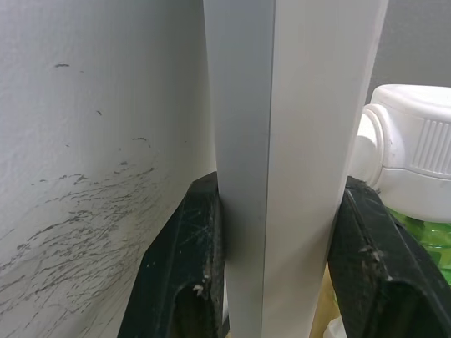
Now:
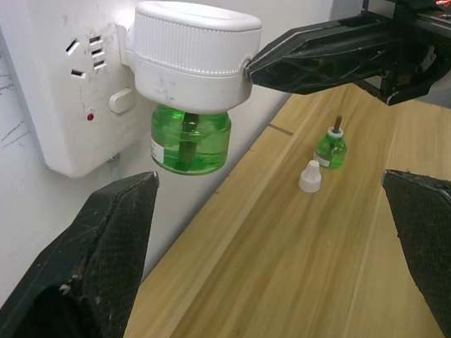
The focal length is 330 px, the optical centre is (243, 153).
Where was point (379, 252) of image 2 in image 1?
out of view
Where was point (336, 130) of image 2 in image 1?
hidden
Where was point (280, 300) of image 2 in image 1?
out of view
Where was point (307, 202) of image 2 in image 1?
out of view
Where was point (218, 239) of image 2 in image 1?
out of view
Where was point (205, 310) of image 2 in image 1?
out of view
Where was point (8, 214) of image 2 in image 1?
out of view
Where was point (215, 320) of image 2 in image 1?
out of view
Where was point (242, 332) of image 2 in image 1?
out of view
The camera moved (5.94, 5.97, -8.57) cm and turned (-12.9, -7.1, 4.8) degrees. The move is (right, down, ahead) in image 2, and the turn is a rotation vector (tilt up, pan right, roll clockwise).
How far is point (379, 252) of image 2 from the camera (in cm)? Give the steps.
Match in image 1: out of view, so can't triangulate
Depth: about 35.8 cm
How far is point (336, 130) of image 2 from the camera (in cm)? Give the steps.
Match in image 1: hidden, so can't triangulate
Depth: about 43.9 cm
